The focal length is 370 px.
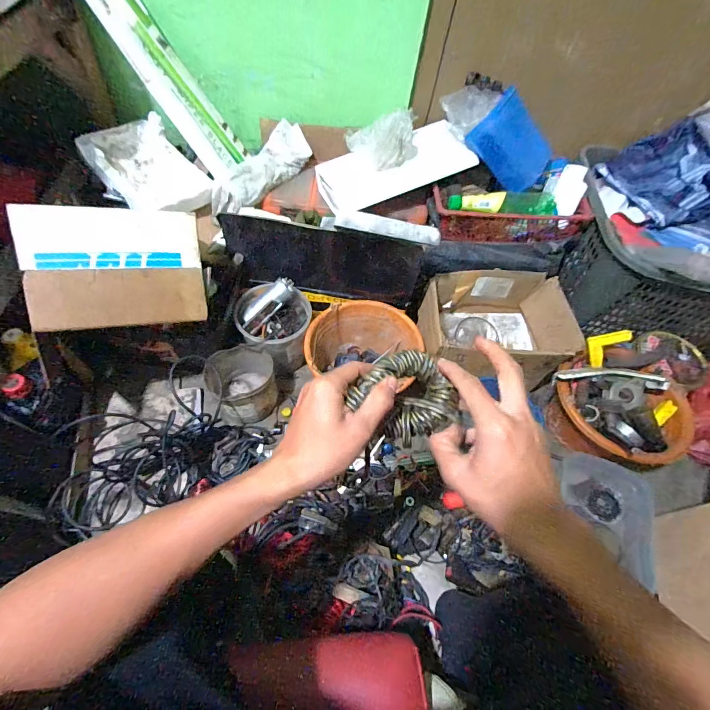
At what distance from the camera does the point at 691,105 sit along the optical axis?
0.907 m

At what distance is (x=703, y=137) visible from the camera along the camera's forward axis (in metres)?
0.894

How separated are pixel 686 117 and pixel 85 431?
59.37 inches

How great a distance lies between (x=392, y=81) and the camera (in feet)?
2.832

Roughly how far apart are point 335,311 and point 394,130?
38.3 centimetres

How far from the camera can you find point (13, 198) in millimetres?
714

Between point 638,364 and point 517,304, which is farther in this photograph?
point 517,304

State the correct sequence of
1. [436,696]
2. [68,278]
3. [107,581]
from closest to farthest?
[107,581] < [436,696] < [68,278]

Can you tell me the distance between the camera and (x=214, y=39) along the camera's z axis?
809mm

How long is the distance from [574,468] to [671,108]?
0.847 m

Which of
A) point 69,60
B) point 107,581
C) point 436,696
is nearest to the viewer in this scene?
point 107,581

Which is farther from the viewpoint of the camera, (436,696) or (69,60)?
(69,60)

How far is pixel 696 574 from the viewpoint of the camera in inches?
25.68

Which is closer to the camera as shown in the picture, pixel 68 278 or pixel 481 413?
pixel 481 413

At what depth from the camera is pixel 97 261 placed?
581 millimetres

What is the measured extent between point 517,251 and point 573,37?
44.2 centimetres

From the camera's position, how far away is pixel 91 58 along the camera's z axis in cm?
80.1

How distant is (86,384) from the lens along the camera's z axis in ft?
2.525

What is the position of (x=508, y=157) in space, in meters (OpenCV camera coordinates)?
(0.324, -0.419, 0.846)

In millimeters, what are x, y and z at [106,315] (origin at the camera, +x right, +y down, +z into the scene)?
(-424, -66, 605)

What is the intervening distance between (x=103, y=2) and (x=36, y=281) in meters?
0.528

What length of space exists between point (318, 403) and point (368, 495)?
1.640ft

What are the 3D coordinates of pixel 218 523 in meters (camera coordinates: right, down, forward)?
(-0.104, 0.128, 0.269)
